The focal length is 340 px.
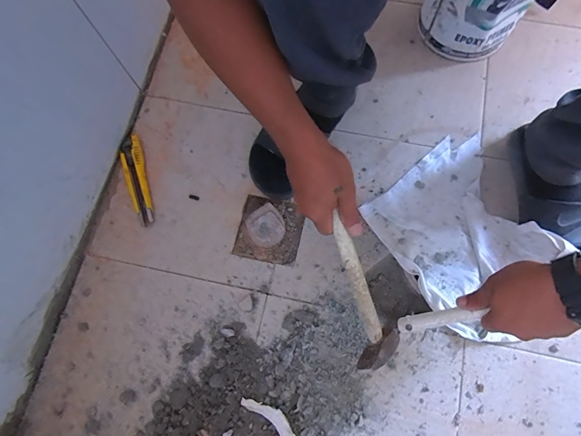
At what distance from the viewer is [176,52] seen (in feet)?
2.191

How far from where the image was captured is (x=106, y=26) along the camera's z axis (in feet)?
1.731

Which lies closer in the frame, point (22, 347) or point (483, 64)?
point (22, 347)

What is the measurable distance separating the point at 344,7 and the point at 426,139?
0.360 meters

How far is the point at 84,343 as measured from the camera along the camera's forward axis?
537 mm

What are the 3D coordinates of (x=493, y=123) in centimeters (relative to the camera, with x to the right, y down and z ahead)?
(35.7, -16.6, 59.2)

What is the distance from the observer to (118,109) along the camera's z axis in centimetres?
58.9

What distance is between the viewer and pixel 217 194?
58.7cm

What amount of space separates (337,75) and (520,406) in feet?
1.687

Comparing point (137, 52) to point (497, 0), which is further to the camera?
point (137, 52)

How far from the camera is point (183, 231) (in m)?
0.569

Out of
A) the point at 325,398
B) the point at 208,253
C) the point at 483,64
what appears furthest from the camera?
the point at 483,64

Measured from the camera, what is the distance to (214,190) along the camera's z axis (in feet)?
1.931

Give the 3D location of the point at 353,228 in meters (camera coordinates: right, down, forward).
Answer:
(0.080, 0.014, 0.432)

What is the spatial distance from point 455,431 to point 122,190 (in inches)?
25.21

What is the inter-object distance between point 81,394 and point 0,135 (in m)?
0.370

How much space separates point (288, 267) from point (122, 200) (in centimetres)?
31.3

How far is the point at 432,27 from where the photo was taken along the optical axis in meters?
0.608

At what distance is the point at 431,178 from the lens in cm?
56.4

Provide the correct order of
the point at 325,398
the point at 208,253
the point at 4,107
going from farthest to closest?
the point at 208,253, the point at 325,398, the point at 4,107

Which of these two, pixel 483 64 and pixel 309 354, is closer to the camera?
pixel 309 354

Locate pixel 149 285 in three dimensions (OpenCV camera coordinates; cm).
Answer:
(-22.4, 10.7, 55.7)

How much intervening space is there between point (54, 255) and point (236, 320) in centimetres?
27.8
